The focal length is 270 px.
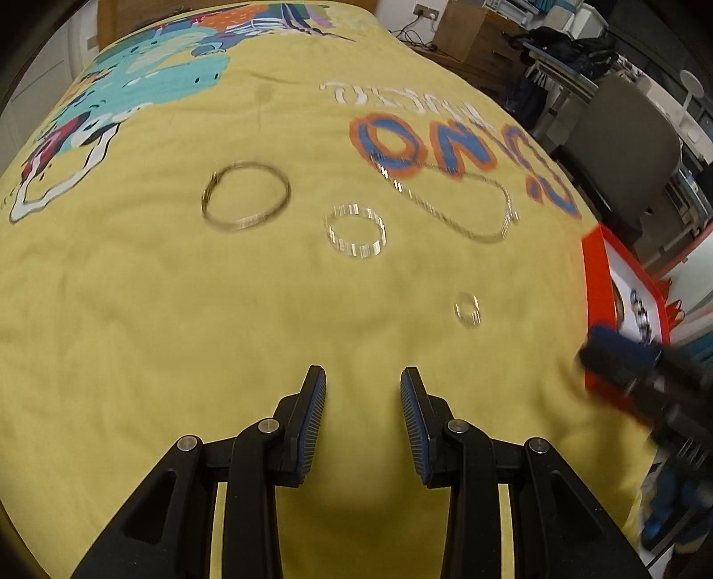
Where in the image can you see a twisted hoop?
(356, 230)

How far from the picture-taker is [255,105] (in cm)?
23.4

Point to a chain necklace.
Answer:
[449,199]

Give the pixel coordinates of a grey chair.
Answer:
(623, 148)

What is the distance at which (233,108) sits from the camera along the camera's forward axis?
225 mm

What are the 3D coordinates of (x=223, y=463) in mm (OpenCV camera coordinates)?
(-42, 48, 65)

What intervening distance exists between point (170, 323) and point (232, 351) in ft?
0.14

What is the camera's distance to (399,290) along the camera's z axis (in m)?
0.17

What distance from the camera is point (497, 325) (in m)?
0.18

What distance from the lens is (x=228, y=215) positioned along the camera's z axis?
164mm

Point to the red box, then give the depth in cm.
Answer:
(595, 286), 21.4 cm

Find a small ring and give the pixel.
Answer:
(466, 309)

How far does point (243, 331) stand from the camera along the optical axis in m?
0.14

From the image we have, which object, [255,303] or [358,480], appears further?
[255,303]

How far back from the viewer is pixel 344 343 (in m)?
0.15

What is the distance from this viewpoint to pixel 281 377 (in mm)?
131

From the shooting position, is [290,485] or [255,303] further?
[255,303]

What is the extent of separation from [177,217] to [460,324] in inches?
8.22

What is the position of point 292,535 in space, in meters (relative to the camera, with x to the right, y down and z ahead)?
(-0.035, 0.115, 0.097)

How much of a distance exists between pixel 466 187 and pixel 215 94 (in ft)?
1.10

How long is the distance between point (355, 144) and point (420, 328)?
7.08 inches

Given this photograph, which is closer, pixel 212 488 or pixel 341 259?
pixel 212 488

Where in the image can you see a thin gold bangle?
(246, 197)
